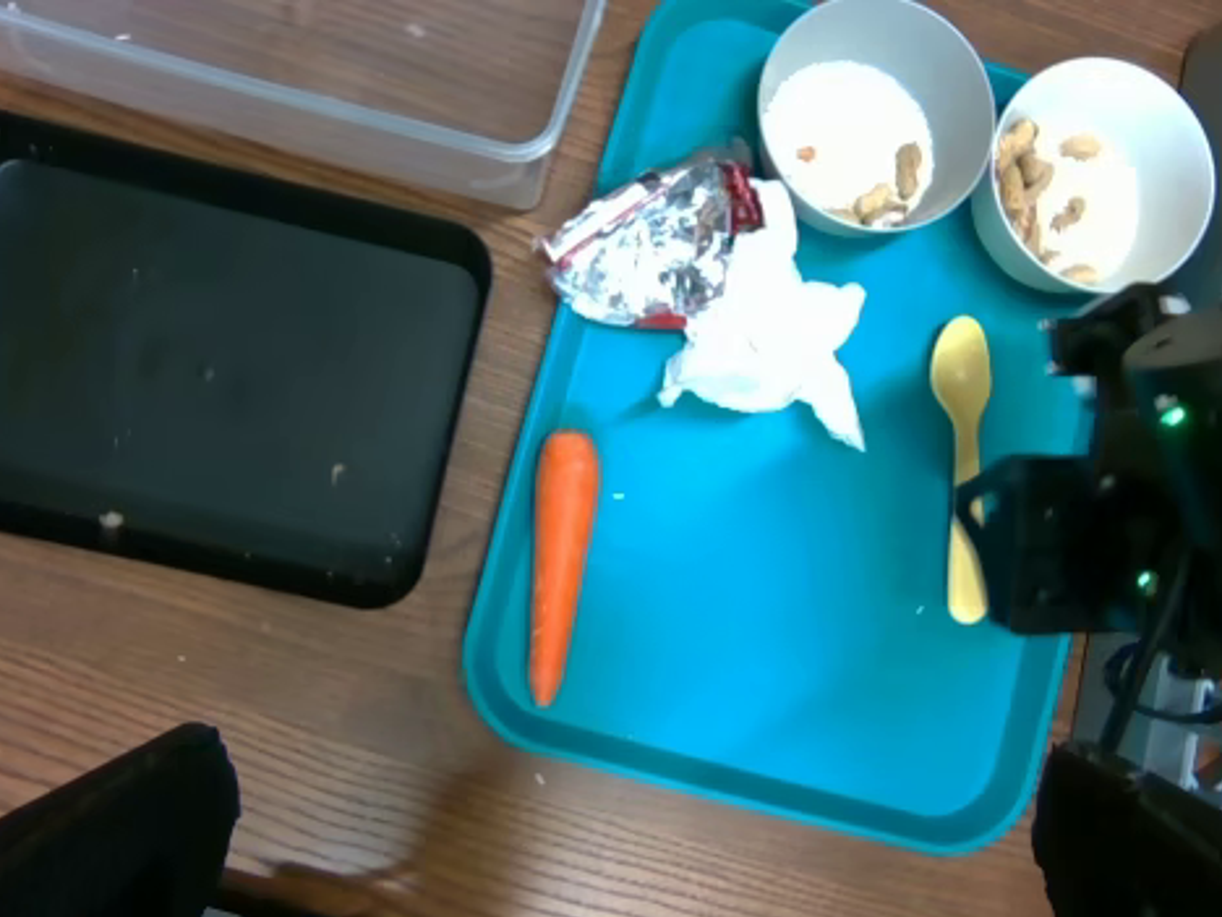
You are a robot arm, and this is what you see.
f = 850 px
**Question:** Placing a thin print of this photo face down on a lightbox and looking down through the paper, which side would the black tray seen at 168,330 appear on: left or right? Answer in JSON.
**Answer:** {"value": "right"}

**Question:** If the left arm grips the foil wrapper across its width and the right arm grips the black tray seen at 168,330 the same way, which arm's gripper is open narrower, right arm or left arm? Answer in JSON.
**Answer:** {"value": "left arm"}

